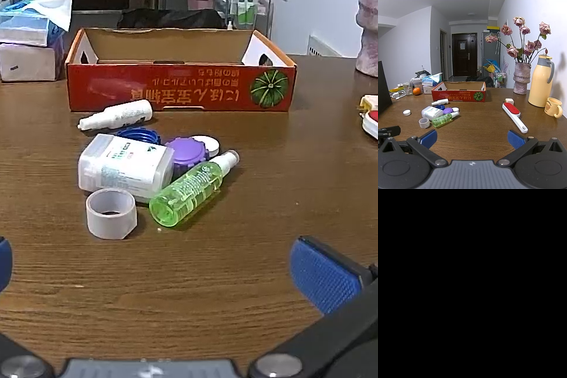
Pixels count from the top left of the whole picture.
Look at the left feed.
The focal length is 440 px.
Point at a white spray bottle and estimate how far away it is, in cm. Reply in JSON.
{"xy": [116, 114], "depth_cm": 56.5}
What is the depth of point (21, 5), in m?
0.725
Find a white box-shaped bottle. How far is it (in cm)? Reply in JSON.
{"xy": [126, 165], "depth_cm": 41.7}
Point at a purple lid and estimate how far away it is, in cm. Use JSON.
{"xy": [186, 149], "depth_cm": 48.2}
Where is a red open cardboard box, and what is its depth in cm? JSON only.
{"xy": [181, 87], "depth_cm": 61.5}
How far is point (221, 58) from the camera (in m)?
0.834
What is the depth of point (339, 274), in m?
0.106
